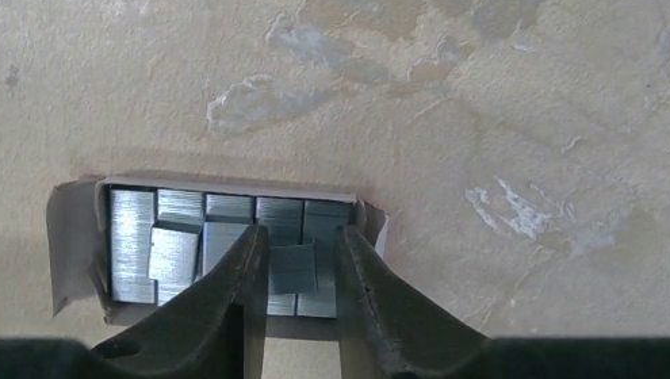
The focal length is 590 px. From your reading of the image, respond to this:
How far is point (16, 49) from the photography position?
0.146m

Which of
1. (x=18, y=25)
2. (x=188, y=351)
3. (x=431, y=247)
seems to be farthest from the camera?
(x=431, y=247)

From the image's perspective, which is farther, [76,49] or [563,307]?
[563,307]

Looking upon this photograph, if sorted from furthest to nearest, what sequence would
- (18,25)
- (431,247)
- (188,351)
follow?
(431,247) > (18,25) > (188,351)

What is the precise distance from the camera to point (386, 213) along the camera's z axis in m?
0.165

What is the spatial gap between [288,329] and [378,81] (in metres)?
0.074

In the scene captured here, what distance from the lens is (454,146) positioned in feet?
0.528

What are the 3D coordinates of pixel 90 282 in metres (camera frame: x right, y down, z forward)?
(-0.068, 0.025, 0.159)

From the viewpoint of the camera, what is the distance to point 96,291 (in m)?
0.160

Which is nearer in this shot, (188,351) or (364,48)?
(188,351)

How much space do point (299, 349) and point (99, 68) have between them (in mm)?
99

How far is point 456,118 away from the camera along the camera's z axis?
0.159 m

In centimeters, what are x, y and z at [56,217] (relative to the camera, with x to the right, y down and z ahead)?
(-7.2, 0.7, 14.8)

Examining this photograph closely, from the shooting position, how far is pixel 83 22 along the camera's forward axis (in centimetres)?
14.5

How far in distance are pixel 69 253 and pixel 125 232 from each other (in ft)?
0.057

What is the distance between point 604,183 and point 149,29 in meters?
0.130

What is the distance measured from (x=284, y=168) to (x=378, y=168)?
0.084ft

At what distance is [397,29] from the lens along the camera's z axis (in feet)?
0.494

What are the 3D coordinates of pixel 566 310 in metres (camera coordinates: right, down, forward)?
(0.069, 0.036, 0.179)

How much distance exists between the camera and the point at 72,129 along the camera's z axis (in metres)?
0.154

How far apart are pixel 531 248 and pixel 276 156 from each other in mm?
78

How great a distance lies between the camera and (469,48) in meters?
0.153
